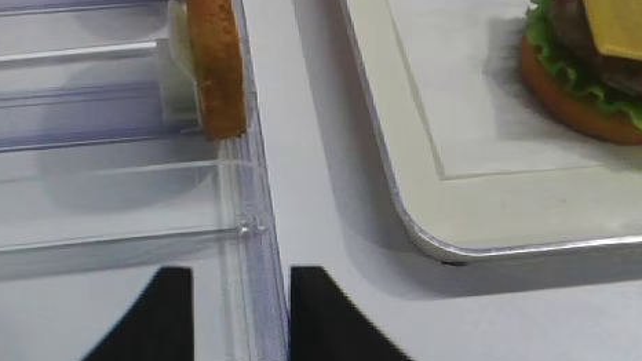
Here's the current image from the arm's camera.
Along the tool axis, the meat patty at (571, 18) sits beyond the tool tip by 0.222 m.
The lateral shift required before the jaws line up with the bottom bun at (587, 116) is 0.169 m right.
Relative to the end effector, the meat patty at (571, 18) falls on the right.
Along the tool axis, the bottom bun at (587, 116) sits beyond the tool tip by 0.208 m.
